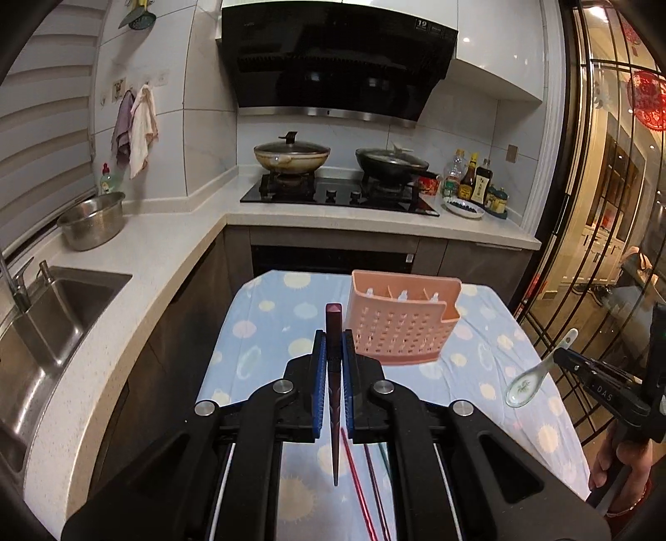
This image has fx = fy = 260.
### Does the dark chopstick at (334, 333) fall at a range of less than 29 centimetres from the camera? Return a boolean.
true

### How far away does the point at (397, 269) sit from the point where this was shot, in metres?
The depth is 0.952 metres.

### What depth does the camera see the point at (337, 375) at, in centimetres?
11.9 centimetres.

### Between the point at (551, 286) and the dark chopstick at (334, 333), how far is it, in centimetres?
Approximately 278.2 centimetres.

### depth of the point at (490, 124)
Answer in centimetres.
Roughly 113.4 centimetres from the viewpoint.

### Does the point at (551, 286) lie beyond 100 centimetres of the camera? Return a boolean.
true

